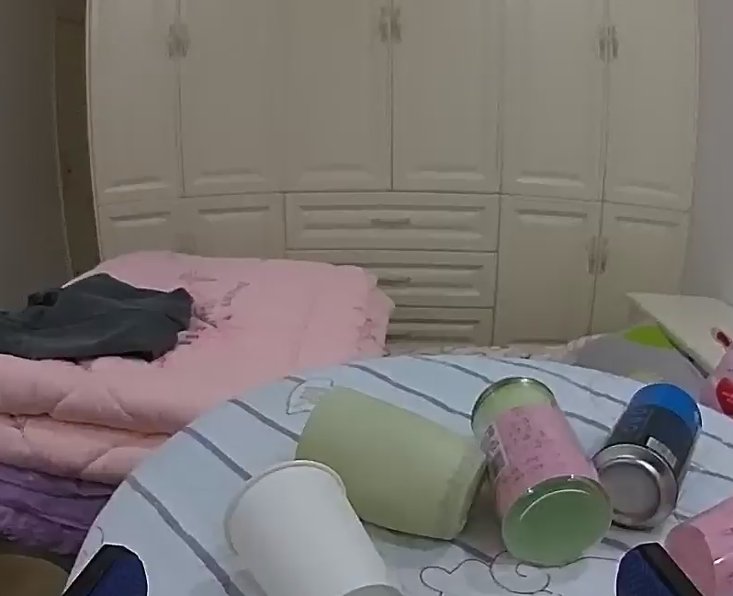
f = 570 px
Question: please estimate depth for the surface at 35,234
Measure in meters. Tell me briefly.
Answer: 3.1 metres or so.

Question: Can you tell how far the surface at 389,453 is from the camera? Measure in meters. Tell me briefly.
Answer: That's 0.3 metres.

Question: In this picture, how far from the camera is the surface at 478,383? Measure in meters. Tell me briefly.
Answer: 0.5 metres from the camera.

Question: Looking at this photo, what's the depth of the surface at 450,131? Measure in meters. Tell me briefly.
Answer: It's roughly 2.0 metres from the lens.

Question: As seen in the photo, which lies farther from the camera: the surface at 262,321 or the surface at 580,249? Tell me briefly.
Answer: It would be the surface at 580,249.

Question: distance from the surface at 389,453 to the surface at 580,249? Measure in meters. Tell me briefly.
Answer: 1.9 metres

